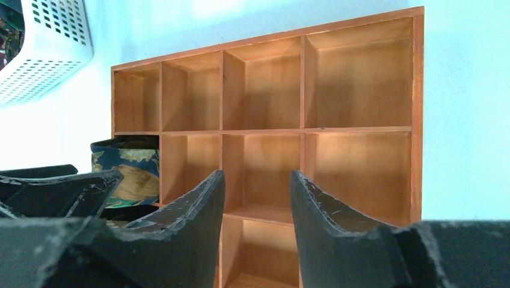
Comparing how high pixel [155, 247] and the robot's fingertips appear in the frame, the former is lower.
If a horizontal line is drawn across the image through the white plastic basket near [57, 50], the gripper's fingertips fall below it.
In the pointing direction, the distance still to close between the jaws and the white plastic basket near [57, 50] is 25.1 cm.
